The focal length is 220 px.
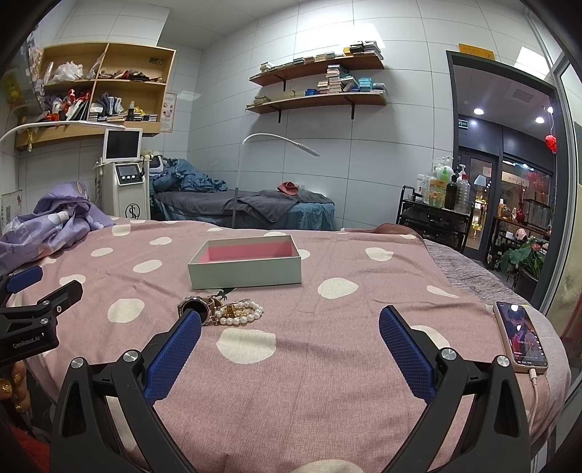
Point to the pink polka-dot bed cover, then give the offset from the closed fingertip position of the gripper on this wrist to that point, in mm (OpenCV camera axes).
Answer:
(309, 364), offset (18, 81, 69)

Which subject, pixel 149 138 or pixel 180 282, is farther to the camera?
pixel 149 138

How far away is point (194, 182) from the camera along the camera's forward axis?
75.18 inches

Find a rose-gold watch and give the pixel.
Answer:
(195,306)

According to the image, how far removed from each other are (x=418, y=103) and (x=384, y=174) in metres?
0.59

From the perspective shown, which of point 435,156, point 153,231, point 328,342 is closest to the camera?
point 328,342

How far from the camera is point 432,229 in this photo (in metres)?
0.84

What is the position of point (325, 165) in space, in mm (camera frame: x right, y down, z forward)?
(267, -608, 1617)

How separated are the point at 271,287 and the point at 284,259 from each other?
0.06m

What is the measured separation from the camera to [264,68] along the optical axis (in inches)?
58.35

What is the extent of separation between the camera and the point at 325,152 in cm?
159.6

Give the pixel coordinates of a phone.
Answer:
(522, 337)

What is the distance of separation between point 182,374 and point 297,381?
11.4cm

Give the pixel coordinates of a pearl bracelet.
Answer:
(240,315)

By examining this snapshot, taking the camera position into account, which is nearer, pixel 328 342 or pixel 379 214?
pixel 328 342

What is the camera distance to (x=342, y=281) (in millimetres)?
387

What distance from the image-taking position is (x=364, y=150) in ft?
4.63

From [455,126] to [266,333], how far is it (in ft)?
5.15

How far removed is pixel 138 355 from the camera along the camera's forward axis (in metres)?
0.06

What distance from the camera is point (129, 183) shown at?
1.26 metres

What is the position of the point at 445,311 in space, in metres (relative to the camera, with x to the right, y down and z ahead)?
(0.224, 0.097, 0.256)
